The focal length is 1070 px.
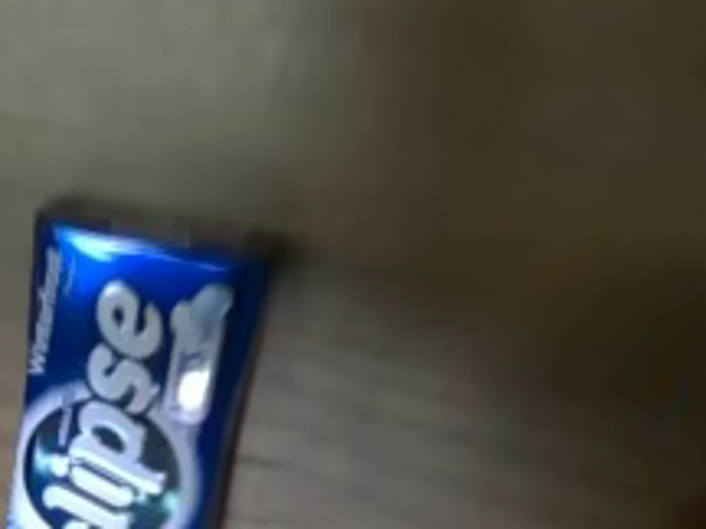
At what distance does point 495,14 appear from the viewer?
220 millimetres

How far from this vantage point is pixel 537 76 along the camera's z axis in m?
0.221

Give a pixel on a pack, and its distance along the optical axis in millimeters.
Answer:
(122,442), 221 millimeters

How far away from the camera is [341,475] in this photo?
0.237m

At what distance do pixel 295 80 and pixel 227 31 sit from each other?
0.018m

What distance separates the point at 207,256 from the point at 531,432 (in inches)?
3.12

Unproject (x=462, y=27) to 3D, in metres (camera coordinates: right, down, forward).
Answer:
(0.022, -0.049, 0.221)

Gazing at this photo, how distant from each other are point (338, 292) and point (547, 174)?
0.050 meters

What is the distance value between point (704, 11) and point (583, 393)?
82 mm

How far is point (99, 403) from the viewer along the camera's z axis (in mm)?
219

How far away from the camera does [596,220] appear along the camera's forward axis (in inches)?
8.85

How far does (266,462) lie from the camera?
23.8 cm

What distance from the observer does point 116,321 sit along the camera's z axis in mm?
214

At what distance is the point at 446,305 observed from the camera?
231 mm

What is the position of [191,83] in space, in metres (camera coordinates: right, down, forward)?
(-0.035, -0.039, 0.227)
